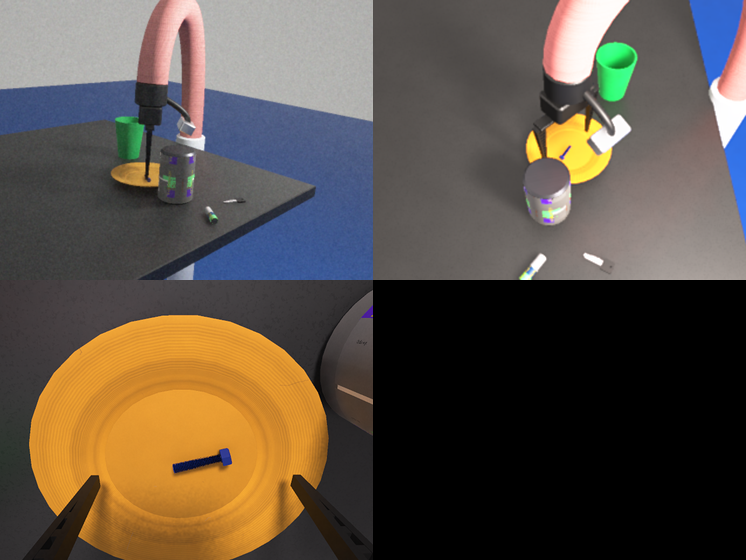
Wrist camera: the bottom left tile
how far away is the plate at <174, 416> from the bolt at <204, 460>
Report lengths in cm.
The vector from the bolt at <204, 460> to the plate at <174, 416> has a length of 3.2 cm.
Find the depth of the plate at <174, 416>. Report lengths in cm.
The distance from the camera to the plate at <174, 416> comes out to 12.7 cm.
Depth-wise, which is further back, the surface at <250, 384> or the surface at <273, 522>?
Of the surface at <250, 384> and the surface at <273, 522>, the camera is farther from the surface at <273, 522>.
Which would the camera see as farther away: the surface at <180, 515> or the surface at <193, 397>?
As for the surface at <180, 515> and the surface at <193, 397>, the farther away is the surface at <180, 515>.
